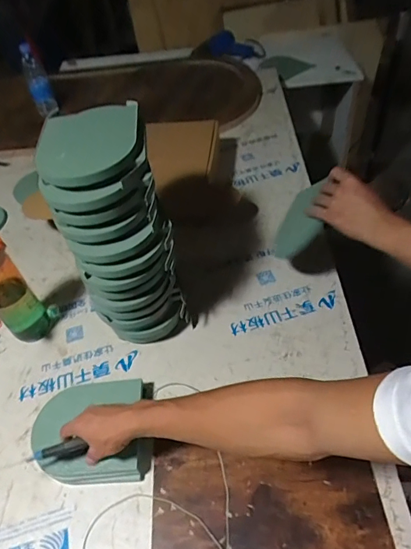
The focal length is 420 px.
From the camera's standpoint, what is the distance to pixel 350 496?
1.944 feet

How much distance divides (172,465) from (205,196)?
54.1cm

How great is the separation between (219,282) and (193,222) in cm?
14.3

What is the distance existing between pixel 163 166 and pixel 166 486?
0.81m

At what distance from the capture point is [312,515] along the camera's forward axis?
582mm

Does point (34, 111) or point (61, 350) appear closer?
point (61, 350)

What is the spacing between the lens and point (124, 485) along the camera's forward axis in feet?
2.10

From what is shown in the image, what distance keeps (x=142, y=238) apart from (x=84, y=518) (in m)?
0.42

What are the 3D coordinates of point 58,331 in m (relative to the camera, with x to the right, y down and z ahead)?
(-0.294, 0.113, 0.843)

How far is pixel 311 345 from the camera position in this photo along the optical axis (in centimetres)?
75.7

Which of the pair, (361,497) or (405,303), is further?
(405,303)

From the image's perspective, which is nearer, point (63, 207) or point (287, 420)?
point (287, 420)

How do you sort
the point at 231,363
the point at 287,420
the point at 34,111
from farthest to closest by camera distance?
1. the point at 34,111
2. the point at 231,363
3. the point at 287,420

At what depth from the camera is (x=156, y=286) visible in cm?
67.2

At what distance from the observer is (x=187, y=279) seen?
0.94 m

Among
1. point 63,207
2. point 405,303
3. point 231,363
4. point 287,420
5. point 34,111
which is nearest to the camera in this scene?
point 287,420

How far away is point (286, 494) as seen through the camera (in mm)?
603

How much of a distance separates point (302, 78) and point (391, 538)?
1644 mm

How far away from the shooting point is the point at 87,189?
0.55m

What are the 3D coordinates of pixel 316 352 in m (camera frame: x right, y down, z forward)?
(0.196, 0.137, 0.746)

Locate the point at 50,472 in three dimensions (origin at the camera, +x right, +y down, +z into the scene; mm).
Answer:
(-234, 299, 638)

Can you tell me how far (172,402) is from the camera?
525 millimetres

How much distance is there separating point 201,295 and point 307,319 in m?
0.25
